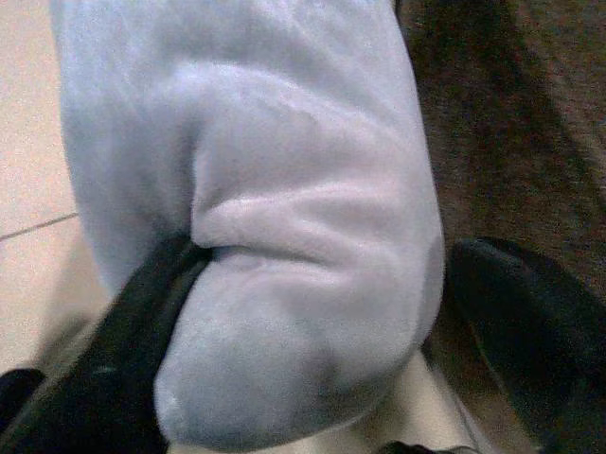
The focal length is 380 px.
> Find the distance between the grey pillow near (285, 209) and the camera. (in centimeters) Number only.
7.8
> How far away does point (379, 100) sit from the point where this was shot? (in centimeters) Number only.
9.9
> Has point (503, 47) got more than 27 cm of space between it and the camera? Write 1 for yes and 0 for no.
0
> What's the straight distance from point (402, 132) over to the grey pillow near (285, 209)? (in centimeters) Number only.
4.2
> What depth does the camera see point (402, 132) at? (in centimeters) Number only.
10.0
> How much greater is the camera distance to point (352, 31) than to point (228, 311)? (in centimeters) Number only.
2.7
